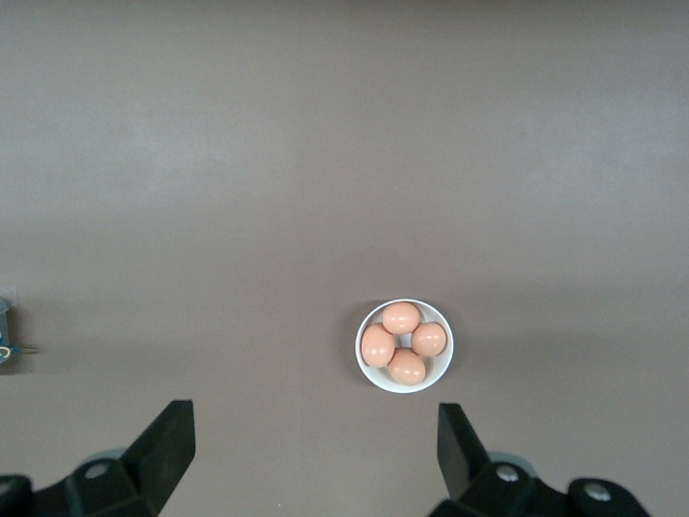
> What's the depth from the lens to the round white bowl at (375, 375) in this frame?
515 millimeters
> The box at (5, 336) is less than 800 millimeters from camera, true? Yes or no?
yes
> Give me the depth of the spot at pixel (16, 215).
535 millimeters
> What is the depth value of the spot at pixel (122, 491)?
99 millimeters
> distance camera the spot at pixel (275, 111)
514 millimeters
